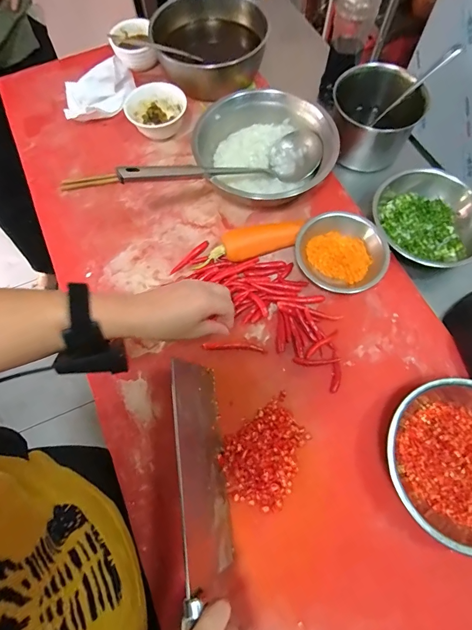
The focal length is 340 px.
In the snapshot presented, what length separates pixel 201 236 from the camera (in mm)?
577

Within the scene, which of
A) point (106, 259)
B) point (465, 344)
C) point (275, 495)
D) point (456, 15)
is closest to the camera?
point (275, 495)

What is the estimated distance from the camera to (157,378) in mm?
495

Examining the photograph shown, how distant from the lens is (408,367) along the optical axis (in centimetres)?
48.7

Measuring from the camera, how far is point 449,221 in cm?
59.0

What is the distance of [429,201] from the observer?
0.602 meters

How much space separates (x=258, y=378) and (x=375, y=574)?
267mm

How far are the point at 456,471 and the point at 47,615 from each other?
418 mm

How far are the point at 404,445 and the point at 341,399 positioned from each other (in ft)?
0.307

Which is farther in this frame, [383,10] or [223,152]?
[383,10]

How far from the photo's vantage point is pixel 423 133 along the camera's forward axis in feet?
4.495

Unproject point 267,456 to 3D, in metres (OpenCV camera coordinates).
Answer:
(0.039, 0.179, 0.432)

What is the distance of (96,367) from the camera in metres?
0.389

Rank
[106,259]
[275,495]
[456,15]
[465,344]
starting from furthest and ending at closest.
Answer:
[456,15]
[106,259]
[465,344]
[275,495]

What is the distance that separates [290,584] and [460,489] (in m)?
0.230

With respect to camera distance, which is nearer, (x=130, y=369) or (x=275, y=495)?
(x=275, y=495)

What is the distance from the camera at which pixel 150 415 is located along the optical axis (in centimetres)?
47.4

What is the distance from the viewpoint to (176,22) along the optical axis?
68.8 centimetres

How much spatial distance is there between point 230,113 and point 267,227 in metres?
0.224

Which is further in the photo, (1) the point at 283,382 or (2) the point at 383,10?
(2) the point at 383,10

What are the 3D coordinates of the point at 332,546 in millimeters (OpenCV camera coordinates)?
(115, 277, 411)

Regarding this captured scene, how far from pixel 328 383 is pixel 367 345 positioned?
0.083 m

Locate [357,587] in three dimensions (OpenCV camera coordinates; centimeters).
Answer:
(14.2, 31.9, 40.1)
